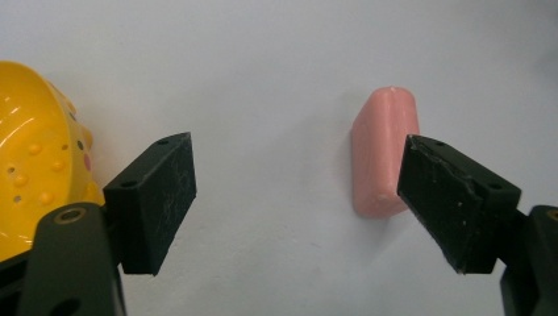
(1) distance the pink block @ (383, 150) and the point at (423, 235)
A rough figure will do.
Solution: The point at (423, 235) lies at a distance from the pink block @ (383, 150) of about 0.08 m.
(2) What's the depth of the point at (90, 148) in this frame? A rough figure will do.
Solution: The estimated depth of the point at (90, 148) from the camera is 0.21 m.
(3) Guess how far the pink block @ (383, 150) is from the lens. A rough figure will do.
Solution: In this image, the depth of the pink block @ (383, 150) is roughly 0.16 m.
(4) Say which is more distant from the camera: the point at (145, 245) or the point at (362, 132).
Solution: Out of the point at (145, 245) and the point at (362, 132), the one further from the camera is the point at (362, 132).
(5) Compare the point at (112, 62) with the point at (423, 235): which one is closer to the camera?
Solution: In the depth comparison of the point at (112, 62) and the point at (423, 235), the closer one is the point at (423, 235).
